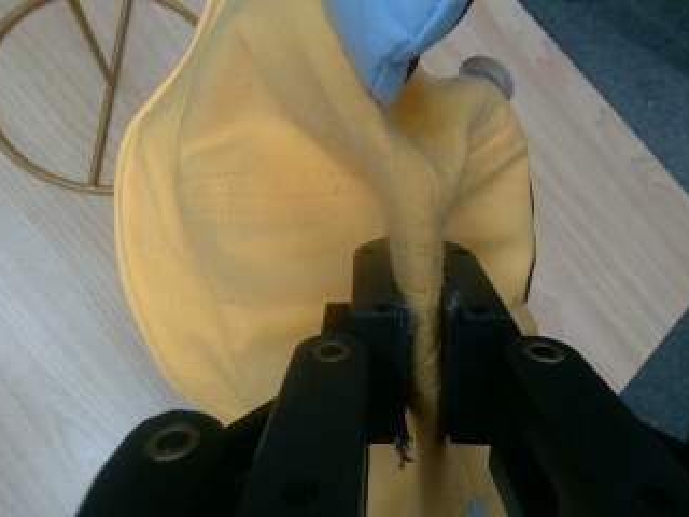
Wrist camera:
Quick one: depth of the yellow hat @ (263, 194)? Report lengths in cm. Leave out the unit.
14.2
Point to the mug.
mug not visible
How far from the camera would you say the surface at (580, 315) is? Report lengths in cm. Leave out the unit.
35.5
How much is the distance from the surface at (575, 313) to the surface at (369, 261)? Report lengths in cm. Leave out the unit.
31.2
